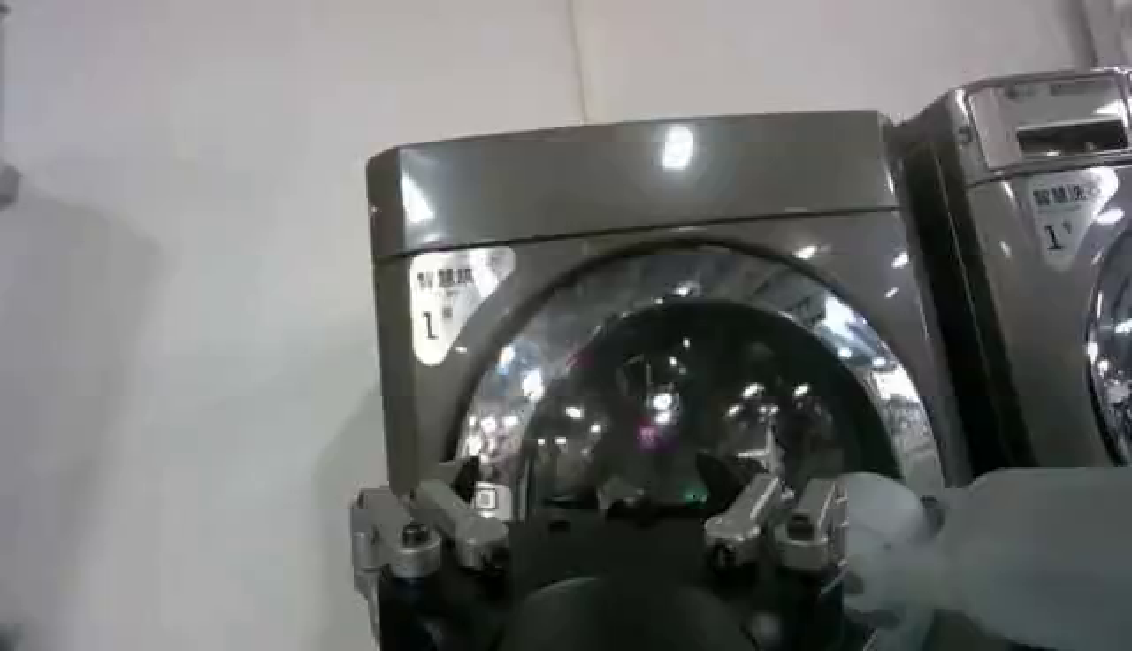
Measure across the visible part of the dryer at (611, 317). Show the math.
True span ≈ 64.5 cm
Edge pixels: (380, 333), (921, 297)
Span in the image = √((921 - 380)² + (333 - 297)²) = 542 px
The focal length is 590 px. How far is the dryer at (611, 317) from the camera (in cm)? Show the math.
Depth = focal length · true span / span in the image = 590 · 64.5 / 542 = 70.2 cm
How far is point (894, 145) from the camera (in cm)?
74.1
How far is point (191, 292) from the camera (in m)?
1.341
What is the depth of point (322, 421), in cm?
130.6
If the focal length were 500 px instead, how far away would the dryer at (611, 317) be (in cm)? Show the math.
Depth = focal length · true span / span in the image = 500 · 64.5 / 542 = 59.5 cm
